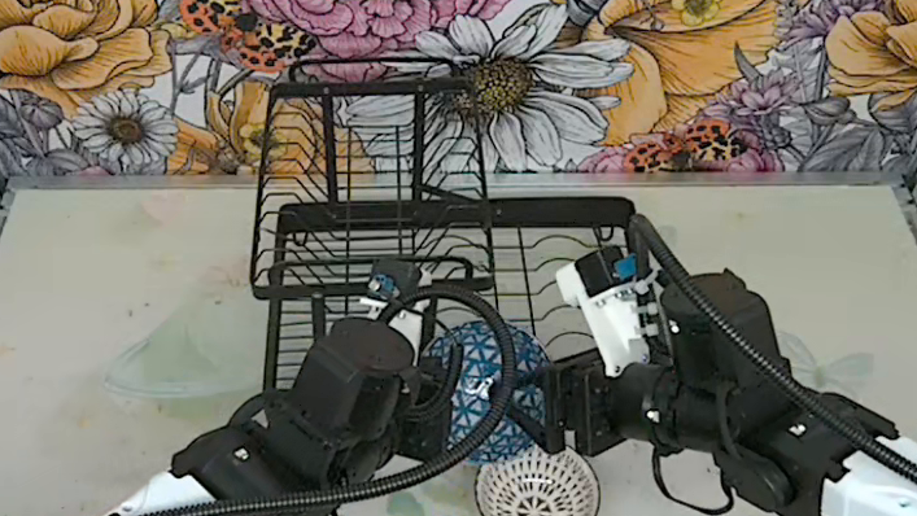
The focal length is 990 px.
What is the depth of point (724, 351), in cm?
63.2
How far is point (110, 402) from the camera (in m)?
1.037
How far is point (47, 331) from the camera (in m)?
1.102
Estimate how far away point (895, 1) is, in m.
1.087
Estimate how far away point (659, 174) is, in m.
1.289
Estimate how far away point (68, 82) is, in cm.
116.6
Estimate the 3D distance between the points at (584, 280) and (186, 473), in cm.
32.7
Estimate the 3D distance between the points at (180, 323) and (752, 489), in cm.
69.3
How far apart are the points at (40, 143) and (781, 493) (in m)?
0.994
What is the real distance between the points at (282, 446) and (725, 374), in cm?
28.9
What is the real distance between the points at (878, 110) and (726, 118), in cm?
18.3
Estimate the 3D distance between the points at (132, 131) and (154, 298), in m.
0.233
